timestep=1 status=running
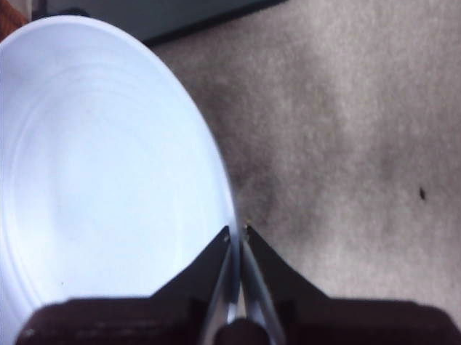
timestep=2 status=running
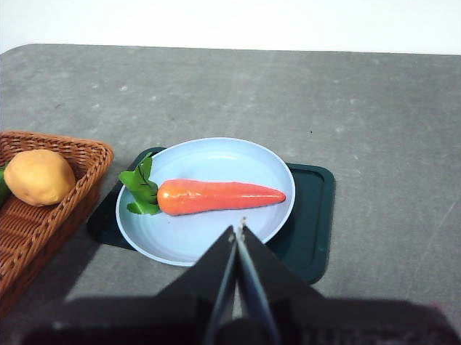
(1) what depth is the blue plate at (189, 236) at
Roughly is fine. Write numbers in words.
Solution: thirty-five centimetres
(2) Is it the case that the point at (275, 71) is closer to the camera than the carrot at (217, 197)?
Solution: no
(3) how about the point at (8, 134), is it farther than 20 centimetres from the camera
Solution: yes
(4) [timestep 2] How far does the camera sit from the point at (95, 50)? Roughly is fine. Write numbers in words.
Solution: eighty-two centimetres
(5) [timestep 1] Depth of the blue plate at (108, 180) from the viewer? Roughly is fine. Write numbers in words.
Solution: eighteen centimetres
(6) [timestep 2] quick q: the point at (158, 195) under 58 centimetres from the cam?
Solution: yes
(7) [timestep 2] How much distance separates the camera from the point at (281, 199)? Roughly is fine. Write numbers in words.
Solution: thirty-six centimetres
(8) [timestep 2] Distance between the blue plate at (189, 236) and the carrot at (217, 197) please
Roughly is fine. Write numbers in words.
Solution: five centimetres
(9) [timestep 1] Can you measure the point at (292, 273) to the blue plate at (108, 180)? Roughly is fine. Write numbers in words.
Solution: twelve centimetres
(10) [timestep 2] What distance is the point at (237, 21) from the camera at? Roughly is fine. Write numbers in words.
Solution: sixty-nine centimetres
